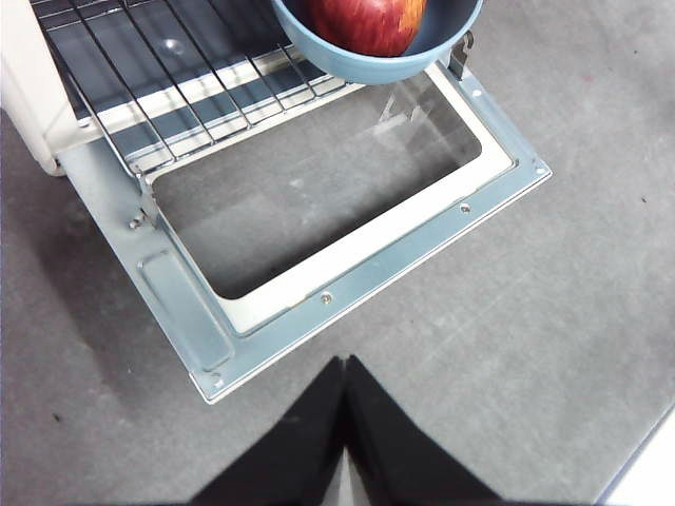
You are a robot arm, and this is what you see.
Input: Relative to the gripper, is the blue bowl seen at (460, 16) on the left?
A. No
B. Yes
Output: A
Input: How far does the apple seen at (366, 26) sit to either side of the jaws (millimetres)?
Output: 11mm right
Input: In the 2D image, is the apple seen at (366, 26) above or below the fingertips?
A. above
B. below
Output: A
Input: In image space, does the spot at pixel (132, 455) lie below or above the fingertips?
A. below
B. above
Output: A
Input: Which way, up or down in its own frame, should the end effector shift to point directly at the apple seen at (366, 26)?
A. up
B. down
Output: A
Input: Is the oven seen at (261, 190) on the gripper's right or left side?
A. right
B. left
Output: B
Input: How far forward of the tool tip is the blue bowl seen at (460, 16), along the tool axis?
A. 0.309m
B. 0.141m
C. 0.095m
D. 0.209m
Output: D
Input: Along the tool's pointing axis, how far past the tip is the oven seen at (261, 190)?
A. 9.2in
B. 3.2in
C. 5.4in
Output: A
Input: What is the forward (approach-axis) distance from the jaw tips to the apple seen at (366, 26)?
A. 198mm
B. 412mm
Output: A
